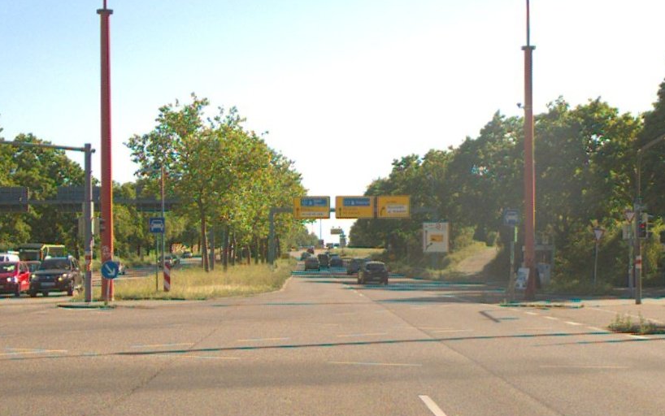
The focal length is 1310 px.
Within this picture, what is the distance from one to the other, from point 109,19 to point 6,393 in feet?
112

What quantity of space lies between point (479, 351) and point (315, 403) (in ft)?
28.6

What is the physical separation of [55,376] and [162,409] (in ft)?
14.5

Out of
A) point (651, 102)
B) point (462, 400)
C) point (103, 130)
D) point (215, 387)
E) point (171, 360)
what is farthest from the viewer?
point (651, 102)

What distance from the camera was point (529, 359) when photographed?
2052 cm

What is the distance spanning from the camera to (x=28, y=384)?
53.7ft

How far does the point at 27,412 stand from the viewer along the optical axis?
13311 mm

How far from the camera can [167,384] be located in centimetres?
1625

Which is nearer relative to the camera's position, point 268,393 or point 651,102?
point 268,393

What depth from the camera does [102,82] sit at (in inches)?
1884

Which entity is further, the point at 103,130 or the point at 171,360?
the point at 103,130

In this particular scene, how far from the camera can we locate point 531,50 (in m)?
55.6

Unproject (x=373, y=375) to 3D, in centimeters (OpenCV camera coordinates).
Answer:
(56, 218, 1780)

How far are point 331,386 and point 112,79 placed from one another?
110 ft

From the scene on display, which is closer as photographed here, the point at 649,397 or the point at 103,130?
the point at 649,397

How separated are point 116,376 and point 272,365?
273 cm

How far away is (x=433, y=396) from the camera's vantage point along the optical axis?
1522cm

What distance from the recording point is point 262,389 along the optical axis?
15.8m

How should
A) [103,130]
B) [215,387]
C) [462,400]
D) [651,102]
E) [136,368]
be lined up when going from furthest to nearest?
[651,102]
[103,130]
[136,368]
[215,387]
[462,400]

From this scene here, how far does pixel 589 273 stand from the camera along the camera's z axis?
77.4 meters

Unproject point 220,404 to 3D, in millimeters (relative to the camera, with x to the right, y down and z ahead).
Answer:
(-1213, 2024, 14126)

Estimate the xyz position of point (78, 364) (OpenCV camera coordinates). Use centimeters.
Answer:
(-375, 221, 1926)

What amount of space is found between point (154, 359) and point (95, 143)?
94.7ft
